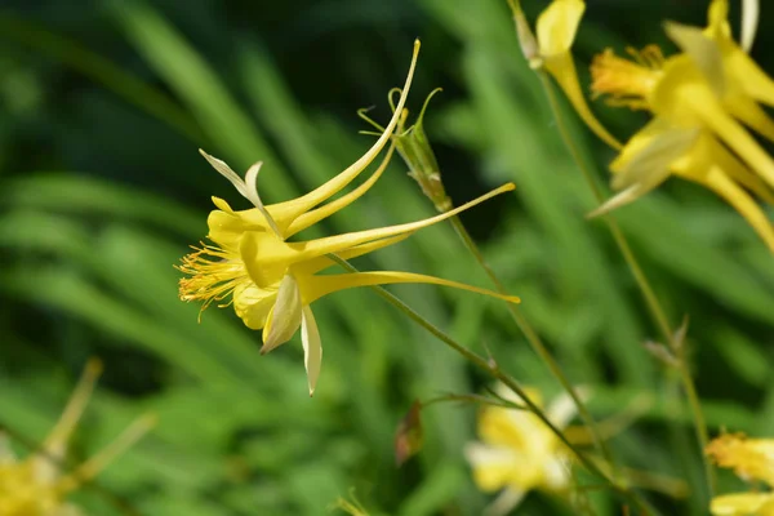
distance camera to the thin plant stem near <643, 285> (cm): 31
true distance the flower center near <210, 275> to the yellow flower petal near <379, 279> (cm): 5
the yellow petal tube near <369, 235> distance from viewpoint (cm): 28
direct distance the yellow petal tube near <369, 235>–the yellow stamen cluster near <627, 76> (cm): 8
